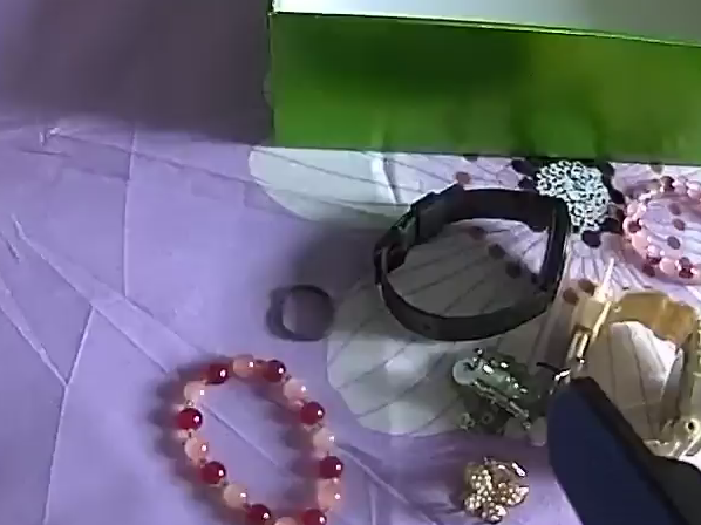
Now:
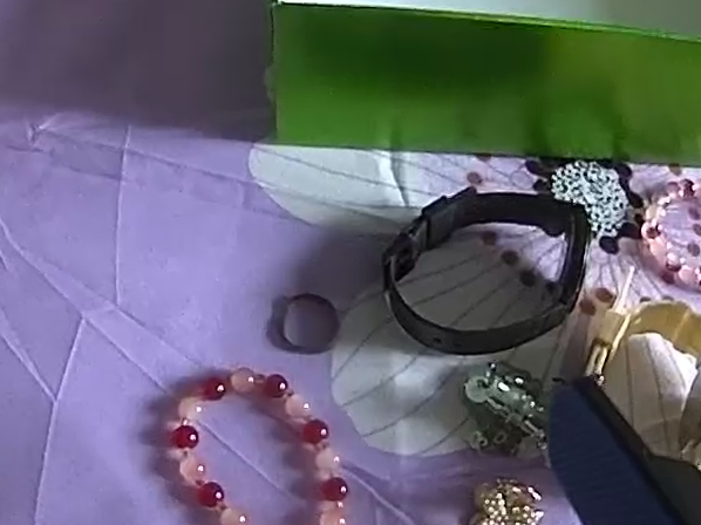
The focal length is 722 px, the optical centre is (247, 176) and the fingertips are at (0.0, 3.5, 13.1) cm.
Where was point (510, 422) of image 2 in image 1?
[496, 403]
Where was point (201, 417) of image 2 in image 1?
[204, 400]
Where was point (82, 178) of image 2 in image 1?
[92, 178]
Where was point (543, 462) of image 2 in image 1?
[529, 443]
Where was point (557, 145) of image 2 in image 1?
[541, 145]
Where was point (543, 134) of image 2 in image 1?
[528, 134]
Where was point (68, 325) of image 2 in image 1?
[78, 314]
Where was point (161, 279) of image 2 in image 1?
[166, 271]
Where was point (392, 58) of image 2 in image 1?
[383, 63]
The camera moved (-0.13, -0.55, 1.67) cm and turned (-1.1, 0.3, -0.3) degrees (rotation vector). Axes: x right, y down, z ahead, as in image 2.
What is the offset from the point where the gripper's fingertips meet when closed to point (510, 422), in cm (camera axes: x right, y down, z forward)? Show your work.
Match in image 1: (496, 403)
Lens distortion: too large to triangulate
Depth ~ 20.7 cm
Right of the camera ~ 8.3 cm
Down from the camera ~ 7.7 cm
From the fingertips = (right, down, depth) - fingertips = (8.3, 7.7, 20.7) - (0.0, 3.5, 13.1) = (8.3, 4.2, 7.6) cm
Between the fingers? no
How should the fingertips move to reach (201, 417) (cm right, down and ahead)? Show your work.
Match in image 1: (204, 400)
Lens distortion: small
Without the rotation = (204, 400) rotated by (1.1, -0.3, 0.3) degrees = (199, 385)
Parallax in y = 385 - 417 = -32 px
Pixels from centre = 385 - 176 = 209 px
Depth = (focal length * move down - pixels from centre * move ahead) / parallax = (722 * (-0.55) - 209 * 1.67) / (-32) = (-397.1 - 349.03) / (-32) = -746.13 / (-32) = 23.3 cm
Right of the camera ~ -1.5 cm
Down from the camera ~ 8.1 cm
From the fingertips = (right, down, depth) - fingertips = (-1.5, 8.1, 23.3) - (0.0, 3.5, 13.1) = (-1.5, 4.6, 10.2) cm
Between the fingers? no
